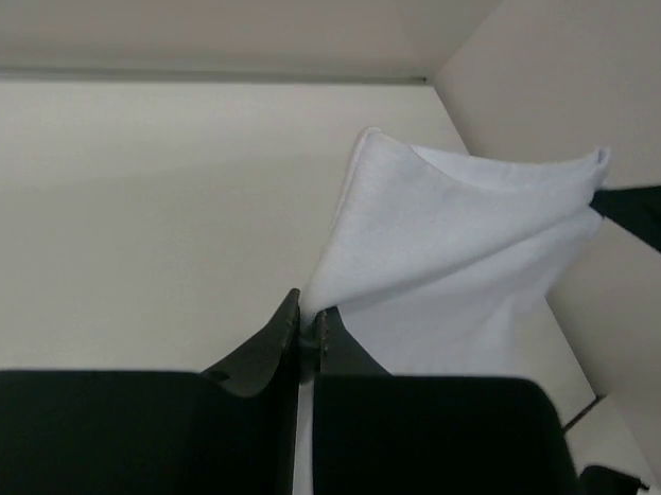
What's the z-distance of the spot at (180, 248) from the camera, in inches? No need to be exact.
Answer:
20 inches
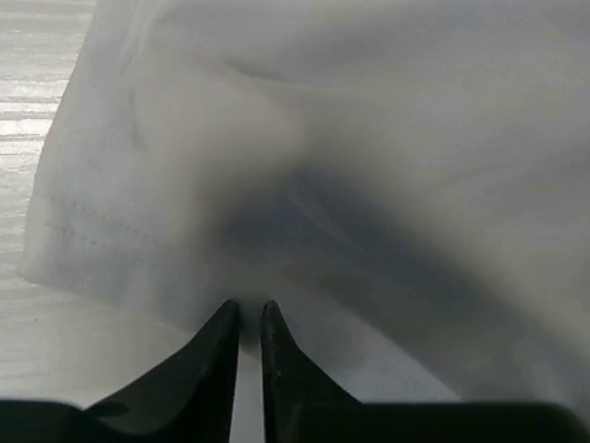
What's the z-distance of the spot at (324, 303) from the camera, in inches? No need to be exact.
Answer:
6 inches
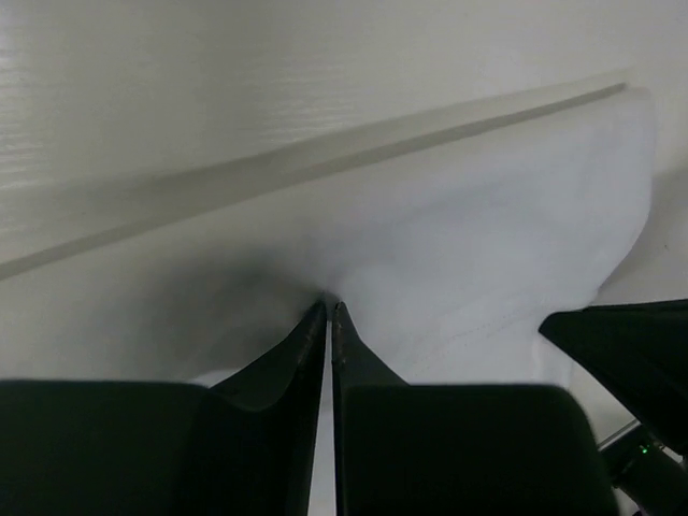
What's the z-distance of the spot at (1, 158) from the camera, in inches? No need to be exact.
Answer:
4 inches
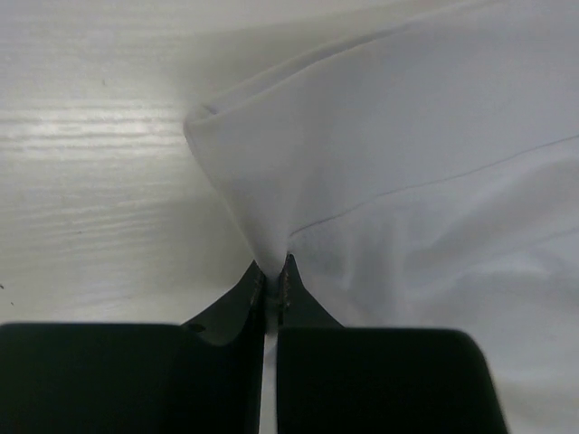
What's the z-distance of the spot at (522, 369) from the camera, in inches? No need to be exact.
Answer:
8 inches
